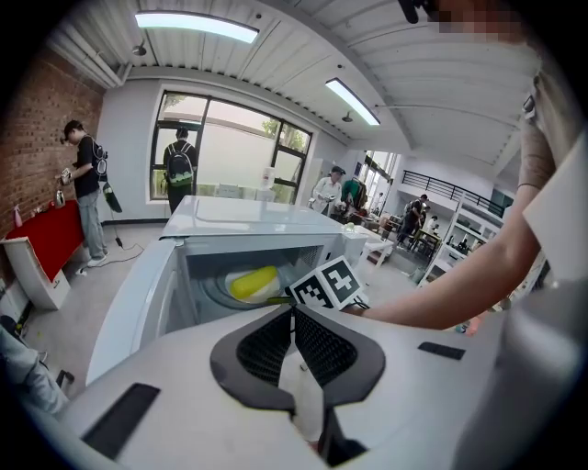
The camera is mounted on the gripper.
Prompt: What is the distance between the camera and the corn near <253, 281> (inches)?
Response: 13.6 in

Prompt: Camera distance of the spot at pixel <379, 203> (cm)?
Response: 554.1 cm

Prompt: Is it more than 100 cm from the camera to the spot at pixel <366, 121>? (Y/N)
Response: Y

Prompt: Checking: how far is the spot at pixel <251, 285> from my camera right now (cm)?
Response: 33.6 cm

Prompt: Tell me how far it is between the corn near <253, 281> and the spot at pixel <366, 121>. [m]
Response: 3.771 m

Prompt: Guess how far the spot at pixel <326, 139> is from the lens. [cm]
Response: 335.1 cm

